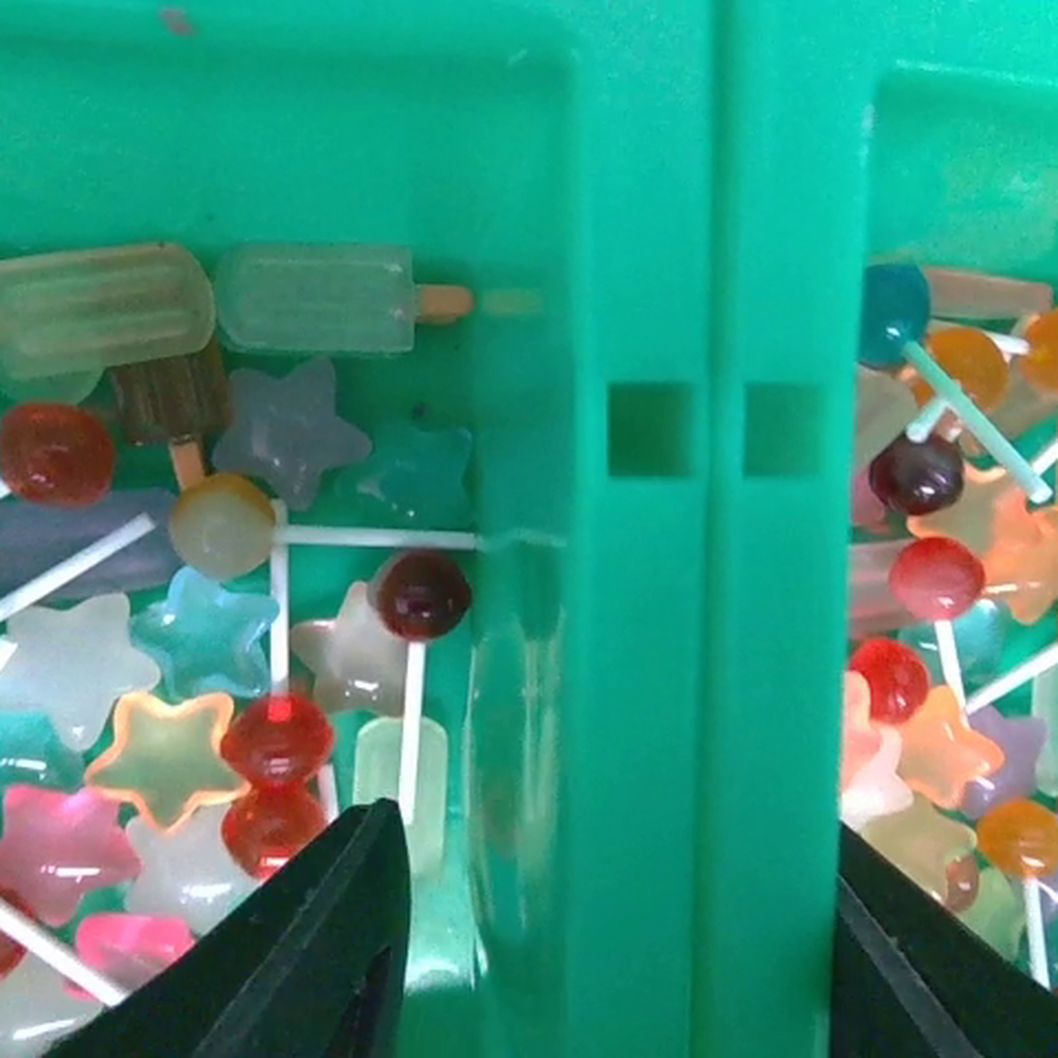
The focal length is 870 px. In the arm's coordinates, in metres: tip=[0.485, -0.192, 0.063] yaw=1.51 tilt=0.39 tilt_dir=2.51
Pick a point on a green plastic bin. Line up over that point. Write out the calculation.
Green plastic bin: at (671, 181)
Where the gripper would land: (585, 851)
Gap right in the picture ≈ 0.001 m
Gap up in the picture ≈ 0.063 m
Picture right, in the arm's axes = (cos(yaw), sin(yaw)) = (cos(1.51), sin(1.51)) = (0.061, 0.998)
Picture up, in the arm's axes = (-sin(yaw), cos(yaw)) = (-0.998, 0.061)
Move = gap right * picture right + gap up * picture up = 0.001 * (0.061, 0.998) + 0.063 * (-0.998, 0.061) = (-0.063, 0.005) m
New position = tip + move = (0.485, -0.192) + (-0.063, 0.005) = (0.422, -0.187) m
Distance to move = sqrt((-0.063)^2 + 0.005^2) = 0.063 m
Lined up to begin with (within 0.02 m)? 0.063 >= 0.02, so no
